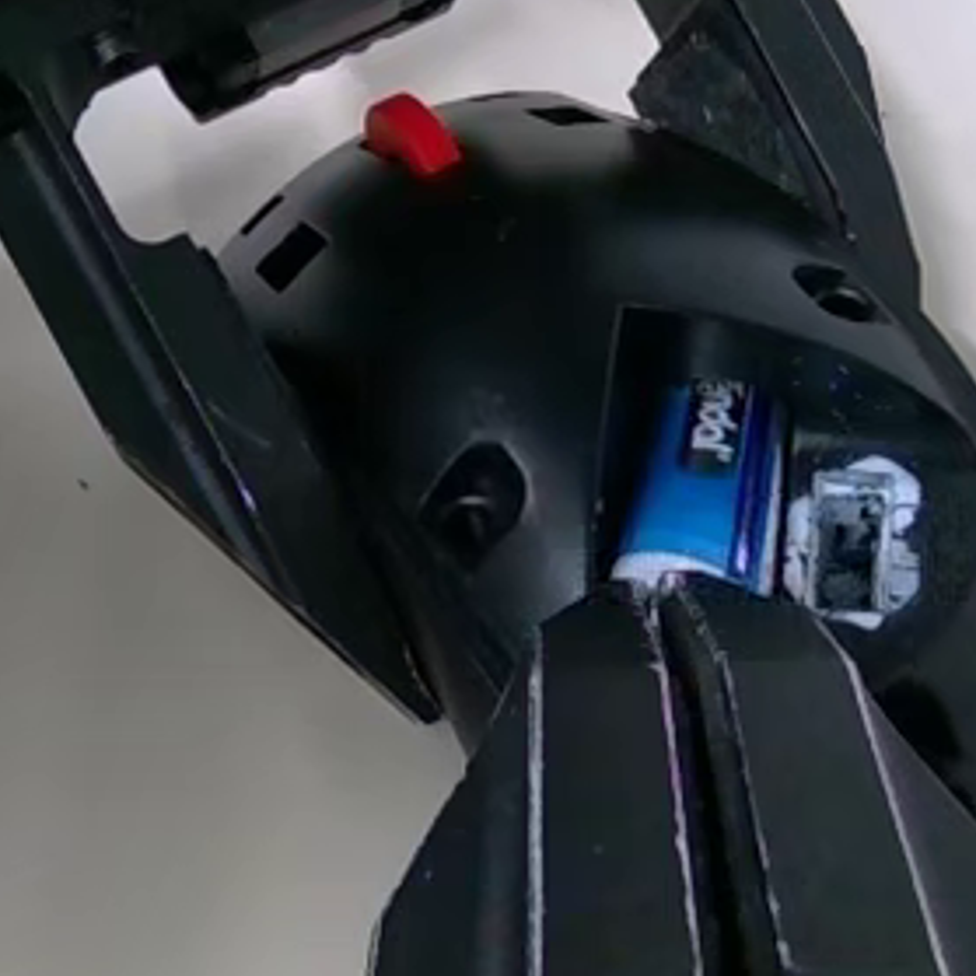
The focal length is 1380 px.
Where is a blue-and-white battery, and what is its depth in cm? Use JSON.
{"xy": [711, 505], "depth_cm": 12.5}
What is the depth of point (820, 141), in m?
0.151
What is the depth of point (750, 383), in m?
0.132
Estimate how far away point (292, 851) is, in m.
0.142
